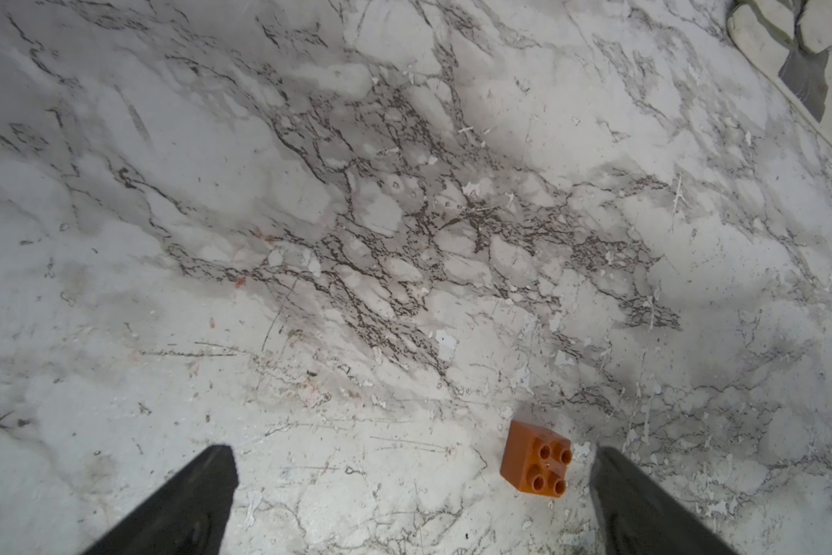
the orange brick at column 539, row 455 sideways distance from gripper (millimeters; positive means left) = -74
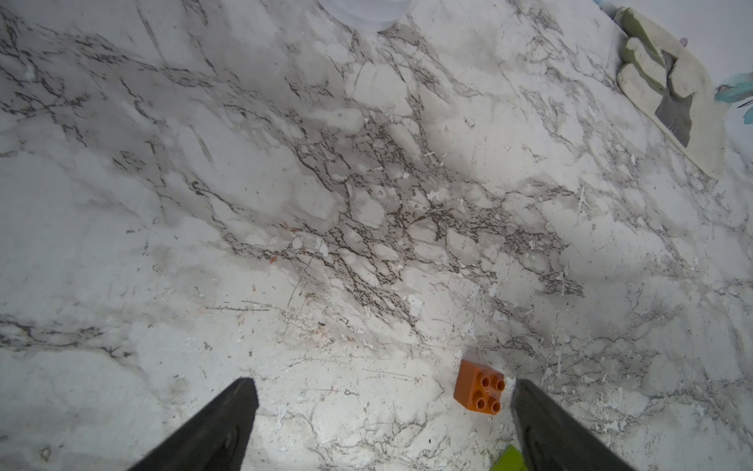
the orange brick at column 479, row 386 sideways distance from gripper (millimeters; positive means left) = -80
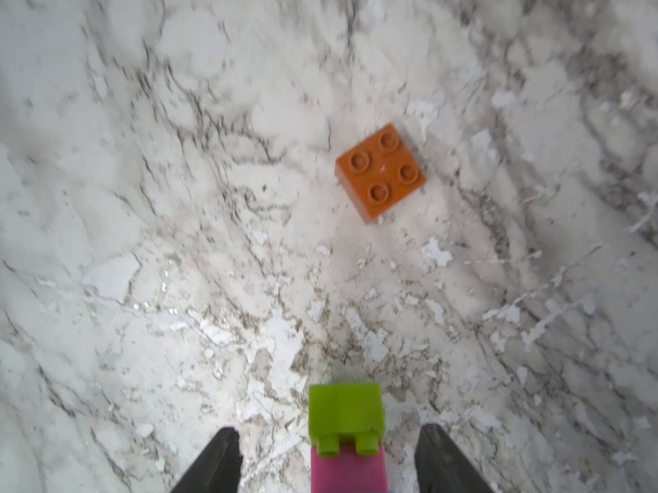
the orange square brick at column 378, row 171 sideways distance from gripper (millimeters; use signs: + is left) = -26
